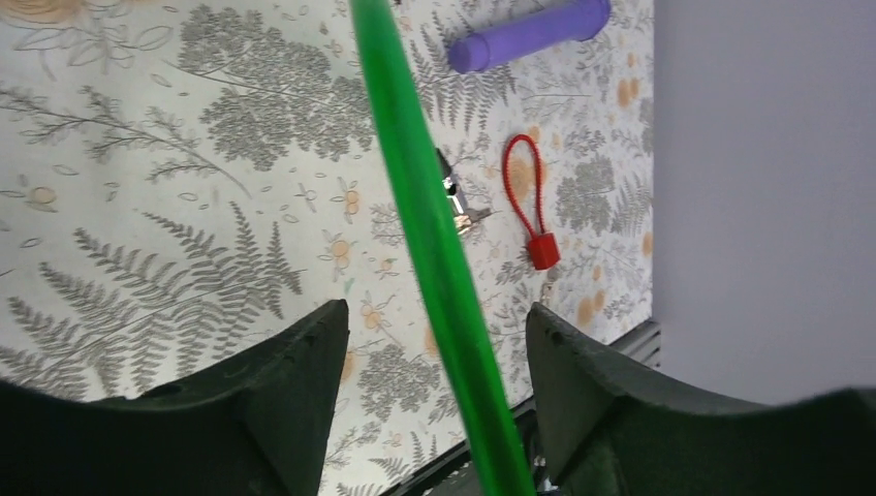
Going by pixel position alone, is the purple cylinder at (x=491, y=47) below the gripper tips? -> No.
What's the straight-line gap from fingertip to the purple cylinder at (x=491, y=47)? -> About 0.285 m.
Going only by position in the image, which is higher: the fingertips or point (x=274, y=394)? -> The fingertips.
